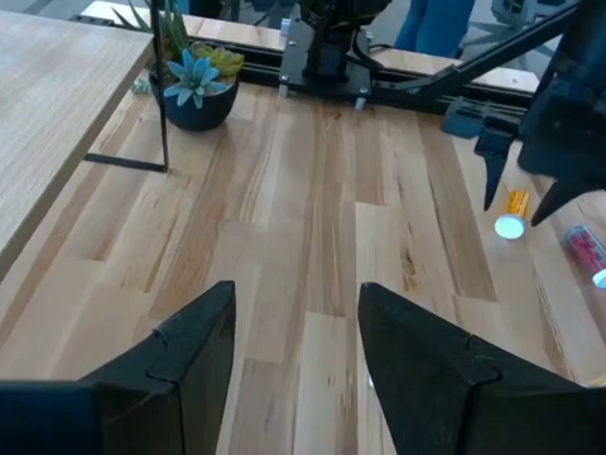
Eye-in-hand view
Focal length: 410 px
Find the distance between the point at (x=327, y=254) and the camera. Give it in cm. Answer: 39.3
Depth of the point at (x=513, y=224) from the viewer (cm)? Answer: 43.9
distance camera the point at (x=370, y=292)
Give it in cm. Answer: 10.1
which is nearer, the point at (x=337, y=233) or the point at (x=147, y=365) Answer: point at (x=147, y=365)
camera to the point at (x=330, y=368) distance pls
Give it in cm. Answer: 31.8
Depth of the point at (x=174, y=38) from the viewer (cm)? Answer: 41.1
